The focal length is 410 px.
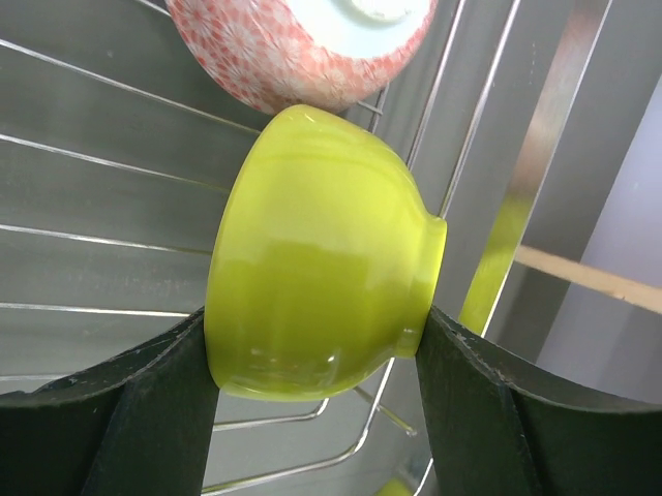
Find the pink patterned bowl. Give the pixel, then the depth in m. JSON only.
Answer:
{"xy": [301, 47], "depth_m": 0.137}

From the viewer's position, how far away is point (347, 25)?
13.4 centimetres

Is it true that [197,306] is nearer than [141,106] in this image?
No

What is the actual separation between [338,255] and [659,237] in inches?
19.36

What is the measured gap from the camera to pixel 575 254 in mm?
431

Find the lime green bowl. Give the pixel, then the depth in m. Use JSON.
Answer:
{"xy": [322, 290], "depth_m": 0.110}

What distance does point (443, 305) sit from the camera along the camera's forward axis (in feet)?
1.093

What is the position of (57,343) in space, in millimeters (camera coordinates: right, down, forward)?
(-127, 43, 186)

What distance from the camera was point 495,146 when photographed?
0.307 meters

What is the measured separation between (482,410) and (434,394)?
0.034m

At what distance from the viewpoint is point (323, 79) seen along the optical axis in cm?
14.9

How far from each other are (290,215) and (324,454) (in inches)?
10.37

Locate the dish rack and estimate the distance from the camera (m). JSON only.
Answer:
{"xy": [94, 249], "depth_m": 0.182}

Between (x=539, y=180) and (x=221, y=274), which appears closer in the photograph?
(x=221, y=274)

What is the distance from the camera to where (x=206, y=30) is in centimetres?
14.1

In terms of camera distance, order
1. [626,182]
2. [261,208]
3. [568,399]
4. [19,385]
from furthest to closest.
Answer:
1. [626,182]
2. [19,385]
3. [261,208]
4. [568,399]

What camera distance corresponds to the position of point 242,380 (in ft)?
0.378

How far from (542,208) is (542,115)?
9.33 inches

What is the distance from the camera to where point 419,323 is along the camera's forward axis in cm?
12.5

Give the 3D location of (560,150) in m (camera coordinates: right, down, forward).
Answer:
(0.203, -0.090, 0.356)
